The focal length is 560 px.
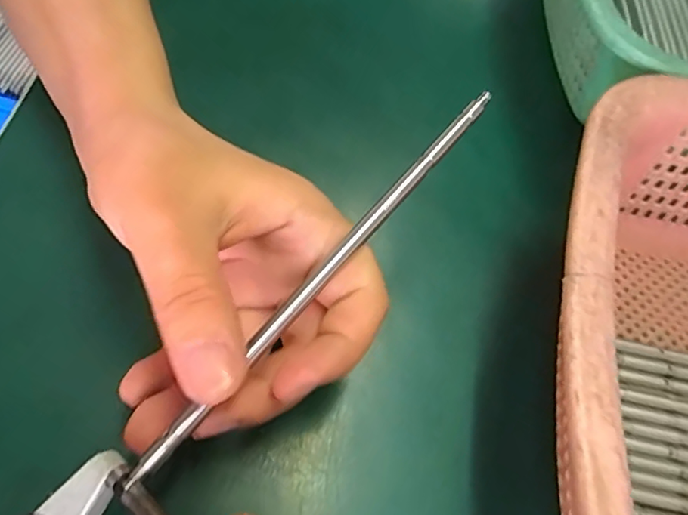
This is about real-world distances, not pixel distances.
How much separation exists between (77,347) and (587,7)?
25.2 cm

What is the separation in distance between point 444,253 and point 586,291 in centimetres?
10.0

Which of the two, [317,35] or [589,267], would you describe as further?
[317,35]

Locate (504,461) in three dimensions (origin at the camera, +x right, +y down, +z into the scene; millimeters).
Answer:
(59, 75, 208)

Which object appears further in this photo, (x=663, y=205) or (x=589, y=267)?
(x=663, y=205)

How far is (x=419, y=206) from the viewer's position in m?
0.274

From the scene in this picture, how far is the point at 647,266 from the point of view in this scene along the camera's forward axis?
0.253m

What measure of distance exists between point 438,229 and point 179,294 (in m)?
0.151

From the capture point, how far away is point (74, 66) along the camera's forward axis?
197 millimetres

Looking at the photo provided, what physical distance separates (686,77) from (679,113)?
15 millimetres

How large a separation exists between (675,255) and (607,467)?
0.509 feet

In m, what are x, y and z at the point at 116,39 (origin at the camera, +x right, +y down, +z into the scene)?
(-0.082, -0.079, 0.201)

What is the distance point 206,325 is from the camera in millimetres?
144

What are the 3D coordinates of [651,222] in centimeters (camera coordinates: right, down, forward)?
(14.2, -1.6, 25.7)

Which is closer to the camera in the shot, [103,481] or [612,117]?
[103,481]

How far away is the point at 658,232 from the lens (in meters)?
0.258

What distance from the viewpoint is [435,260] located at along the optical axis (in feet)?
0.842

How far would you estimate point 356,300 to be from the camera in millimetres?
171

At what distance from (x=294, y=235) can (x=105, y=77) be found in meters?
0.084

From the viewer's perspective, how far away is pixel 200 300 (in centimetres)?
14.5

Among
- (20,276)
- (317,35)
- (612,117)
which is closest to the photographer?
(612,117)

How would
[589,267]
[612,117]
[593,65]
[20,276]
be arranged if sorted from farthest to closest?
[593,65], [20,276], [612,117], [589,267]

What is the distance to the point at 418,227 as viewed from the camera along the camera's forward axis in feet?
0.875
